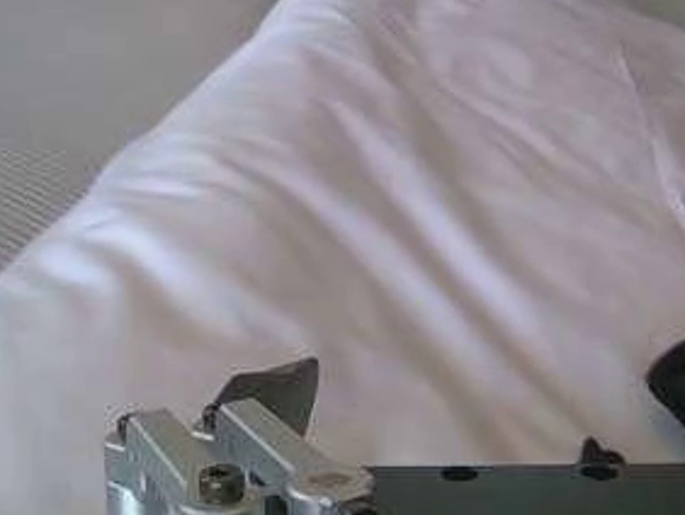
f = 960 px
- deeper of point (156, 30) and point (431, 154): point (156, 30)
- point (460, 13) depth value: 92.0 cm
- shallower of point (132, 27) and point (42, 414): point (42, 414)
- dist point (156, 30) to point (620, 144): 57.9 cm
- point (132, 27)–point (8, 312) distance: 76.8 cm
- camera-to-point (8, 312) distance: 33.9 cm
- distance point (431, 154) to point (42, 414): 32.9 cm
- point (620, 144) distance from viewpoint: 70.4 cm
